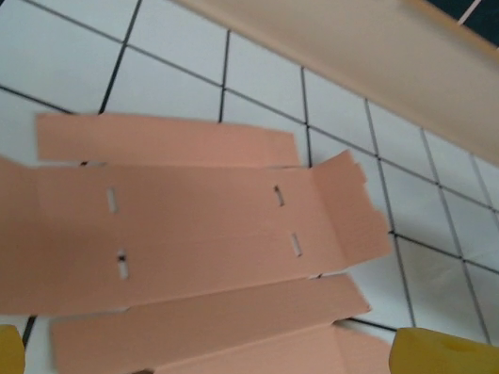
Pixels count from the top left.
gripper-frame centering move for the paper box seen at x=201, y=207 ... 0.2cm left, 5.2cm down
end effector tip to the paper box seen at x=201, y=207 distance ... 19.3cm
